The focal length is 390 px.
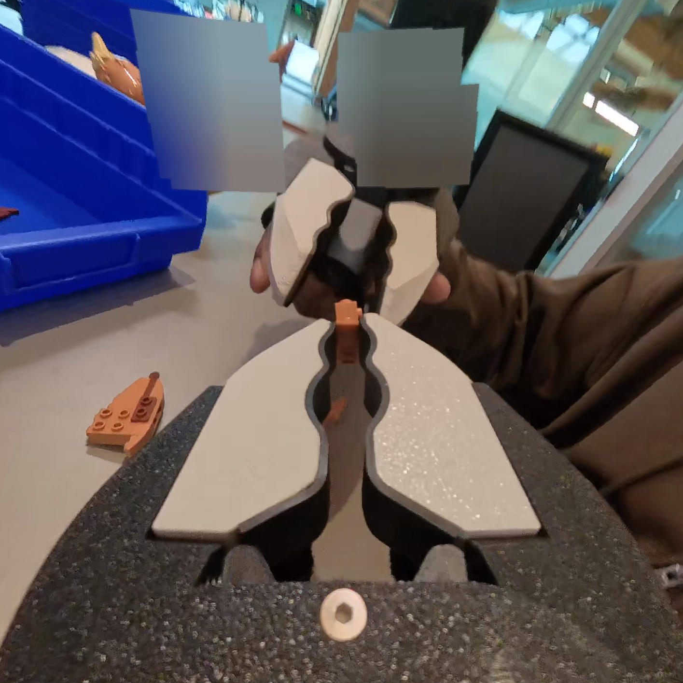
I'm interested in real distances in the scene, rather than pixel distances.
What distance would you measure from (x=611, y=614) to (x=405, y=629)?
2.9 cm

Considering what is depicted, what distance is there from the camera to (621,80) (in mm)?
3596

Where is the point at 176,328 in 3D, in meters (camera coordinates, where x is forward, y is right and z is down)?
(0.274, -0.115, -0.008)

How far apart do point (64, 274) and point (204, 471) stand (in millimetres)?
213

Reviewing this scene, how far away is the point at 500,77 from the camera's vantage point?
147.86 inches

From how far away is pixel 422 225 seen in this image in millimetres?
198

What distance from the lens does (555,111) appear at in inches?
104.95

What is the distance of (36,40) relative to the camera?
29.03 inches

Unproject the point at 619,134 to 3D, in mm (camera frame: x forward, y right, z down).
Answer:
(3516, 2510, -1854)

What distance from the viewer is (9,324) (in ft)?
0.728

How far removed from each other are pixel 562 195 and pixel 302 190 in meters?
0.837

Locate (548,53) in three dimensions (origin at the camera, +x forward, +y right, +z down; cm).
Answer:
(338.6, 178.6, -247.0)

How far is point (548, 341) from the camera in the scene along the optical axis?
39.5 centimetres

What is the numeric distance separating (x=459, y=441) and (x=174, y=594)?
0.056 m

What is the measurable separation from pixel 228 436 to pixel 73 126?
1.197 feet

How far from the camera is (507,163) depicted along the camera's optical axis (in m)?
0.832

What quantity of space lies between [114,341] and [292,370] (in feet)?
0.625

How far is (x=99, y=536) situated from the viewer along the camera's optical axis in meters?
0.063
